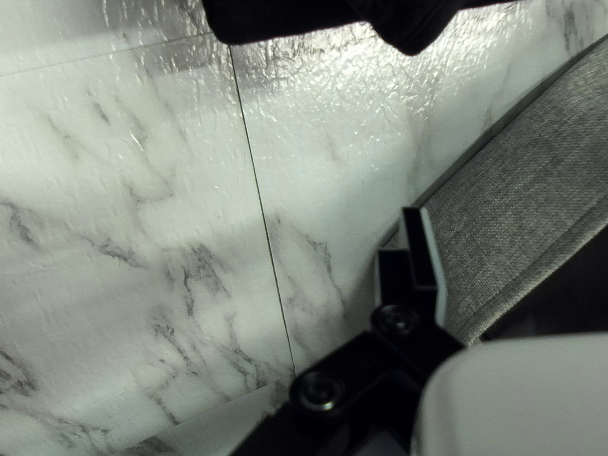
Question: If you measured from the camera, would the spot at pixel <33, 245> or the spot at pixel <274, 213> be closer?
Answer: the spot at pixel <33, 245>

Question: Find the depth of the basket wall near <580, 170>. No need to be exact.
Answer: 33 cm

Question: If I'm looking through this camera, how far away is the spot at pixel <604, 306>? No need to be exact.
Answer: 48 cm

